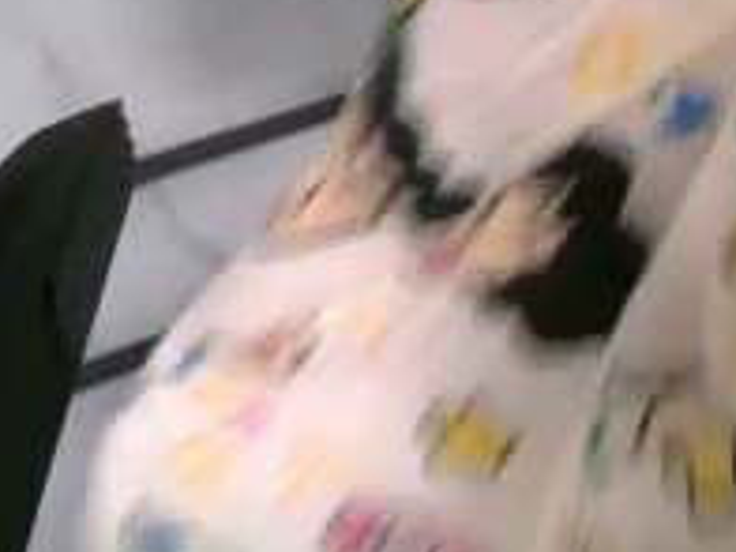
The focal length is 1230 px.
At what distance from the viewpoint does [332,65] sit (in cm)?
102.1

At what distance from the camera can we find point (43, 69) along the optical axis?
0.988 meters

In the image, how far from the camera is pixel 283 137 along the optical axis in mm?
987

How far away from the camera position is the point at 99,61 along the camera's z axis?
996 millimetres

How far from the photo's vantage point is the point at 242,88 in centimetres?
100.3

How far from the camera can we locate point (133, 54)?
1003mm

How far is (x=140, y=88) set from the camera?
99.0 centimetres

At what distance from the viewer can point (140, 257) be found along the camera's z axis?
931 mm
